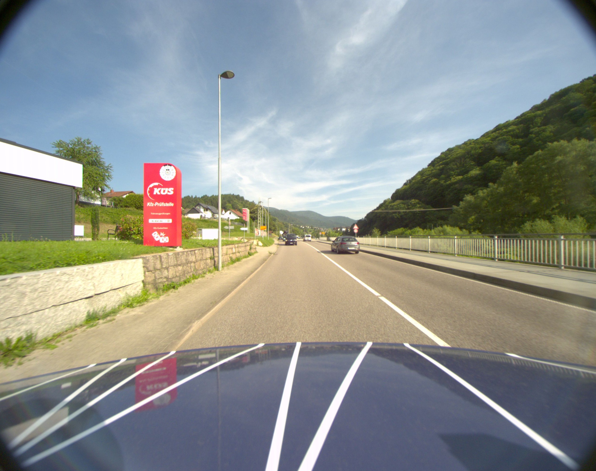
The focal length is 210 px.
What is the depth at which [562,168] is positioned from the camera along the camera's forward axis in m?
52.0

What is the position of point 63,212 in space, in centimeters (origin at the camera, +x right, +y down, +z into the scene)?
(-908, -98, 806)

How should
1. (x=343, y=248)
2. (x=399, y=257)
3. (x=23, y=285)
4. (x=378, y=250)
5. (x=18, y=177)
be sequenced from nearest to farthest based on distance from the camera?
(x=23, y=285) < (x=18, y=177) < (x=399, y=257) < (x=343, y=248) < (x=378, y=250)

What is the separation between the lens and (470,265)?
9.29 metres

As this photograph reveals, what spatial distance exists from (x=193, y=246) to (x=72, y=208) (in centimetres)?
473

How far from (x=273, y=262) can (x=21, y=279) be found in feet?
35.6

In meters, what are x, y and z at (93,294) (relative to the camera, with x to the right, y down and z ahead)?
(-3.64, 1.01, 3.70)

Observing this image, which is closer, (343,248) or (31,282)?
(31,282)

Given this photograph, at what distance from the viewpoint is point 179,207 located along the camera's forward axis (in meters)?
7.85

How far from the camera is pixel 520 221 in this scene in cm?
6200

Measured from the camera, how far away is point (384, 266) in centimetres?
1080

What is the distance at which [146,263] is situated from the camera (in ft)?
16.6

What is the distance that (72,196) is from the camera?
8397 mm

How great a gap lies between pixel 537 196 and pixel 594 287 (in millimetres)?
84666

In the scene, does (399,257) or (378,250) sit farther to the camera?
(378,250)

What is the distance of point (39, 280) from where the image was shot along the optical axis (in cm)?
327

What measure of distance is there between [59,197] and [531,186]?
301 feet

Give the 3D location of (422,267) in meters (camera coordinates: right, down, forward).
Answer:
(5.73, 1.37, 9.74)

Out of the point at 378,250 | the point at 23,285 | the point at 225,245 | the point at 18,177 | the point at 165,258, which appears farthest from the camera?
the point at 378,250

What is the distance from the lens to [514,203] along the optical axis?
217 ft

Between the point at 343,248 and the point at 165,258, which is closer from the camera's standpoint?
the point at 165,258

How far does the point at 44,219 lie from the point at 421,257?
17511 millimetres

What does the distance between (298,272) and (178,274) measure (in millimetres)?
4863
